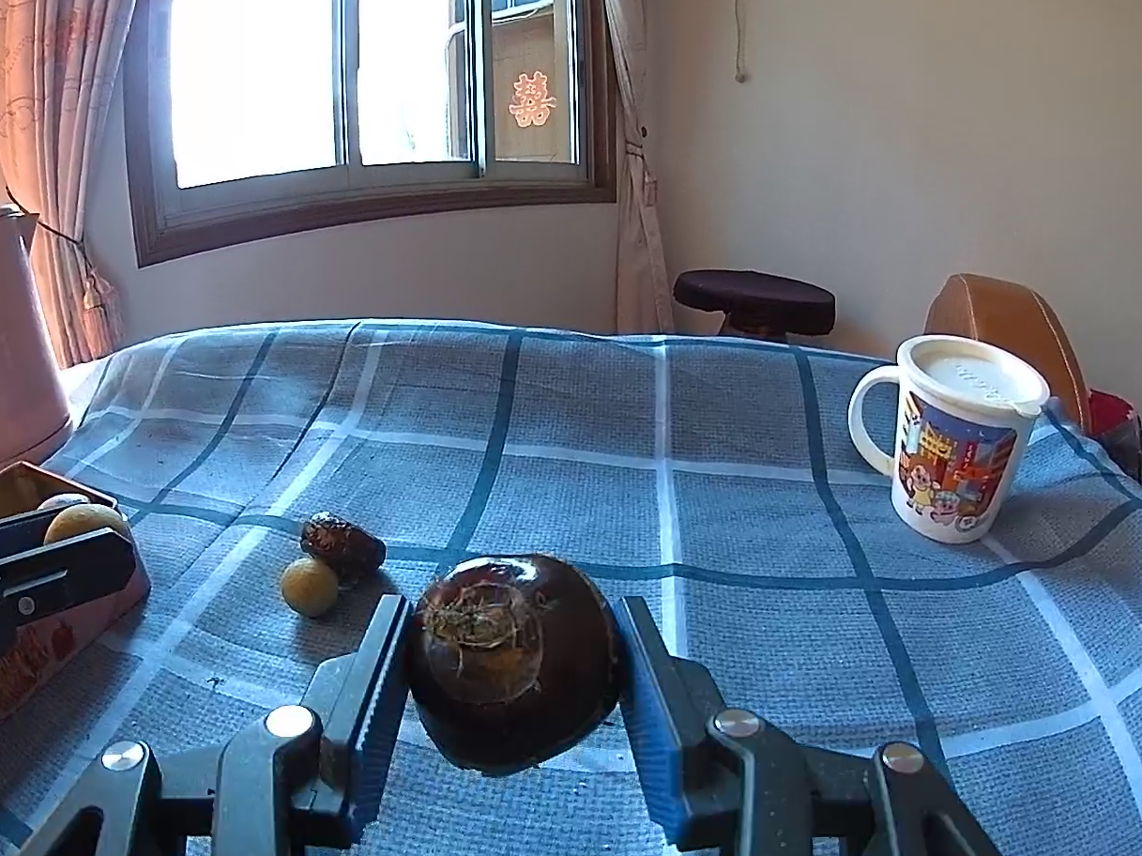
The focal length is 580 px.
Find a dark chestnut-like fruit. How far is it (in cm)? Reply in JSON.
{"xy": [331, 537], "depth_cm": 24.5}
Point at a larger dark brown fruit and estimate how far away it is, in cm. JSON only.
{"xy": [513, 651], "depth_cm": 9.6}
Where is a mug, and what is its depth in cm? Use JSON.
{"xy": [967, 397], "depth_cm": 21.8}
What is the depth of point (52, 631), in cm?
18.8
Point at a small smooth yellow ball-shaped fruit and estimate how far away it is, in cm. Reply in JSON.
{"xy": [311, 588], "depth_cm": 23.1}
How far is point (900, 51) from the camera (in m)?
1.372
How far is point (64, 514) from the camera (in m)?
0.137
